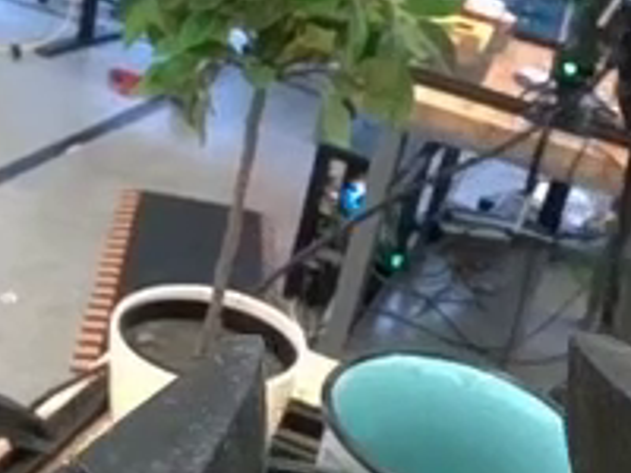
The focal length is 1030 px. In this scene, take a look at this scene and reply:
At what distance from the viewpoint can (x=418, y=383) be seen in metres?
0.47

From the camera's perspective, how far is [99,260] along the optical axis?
10.254 feet

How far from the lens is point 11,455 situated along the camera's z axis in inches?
29.40

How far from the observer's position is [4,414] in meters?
0.74

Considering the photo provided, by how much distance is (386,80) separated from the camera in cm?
64.5

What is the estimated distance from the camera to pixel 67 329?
106.67 inches

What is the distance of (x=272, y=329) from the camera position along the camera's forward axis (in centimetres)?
75.5

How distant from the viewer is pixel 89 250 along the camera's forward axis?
3183 mm
